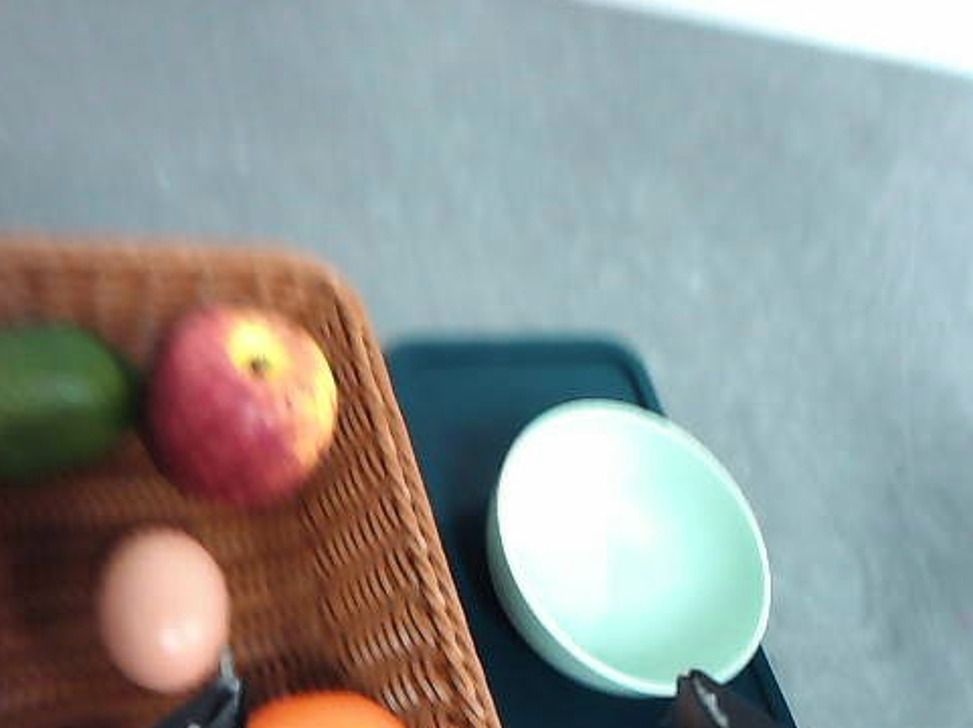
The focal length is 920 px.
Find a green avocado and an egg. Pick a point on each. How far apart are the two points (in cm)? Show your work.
Green avocado: pixel (25, 403), depth: about 32.0 cm
Egg: pixel (164, 599), depth: about 32.0 cm
Offset across the image: about 8.3 cm
Depth offset = 32.0 - 32.0 = 0.0 cm
Total distance = sqrt(offset across the image^2 + depth offset^2) = sqrt(8.3^2 + 0.0^2) = 8.3 cm
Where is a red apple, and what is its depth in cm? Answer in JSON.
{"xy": [239, 391], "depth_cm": 33.4}
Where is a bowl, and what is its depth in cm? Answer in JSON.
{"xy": [622, 542], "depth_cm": 46.6}
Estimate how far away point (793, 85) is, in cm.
79.9
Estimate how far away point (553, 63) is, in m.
0.664
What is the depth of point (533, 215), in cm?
57.5
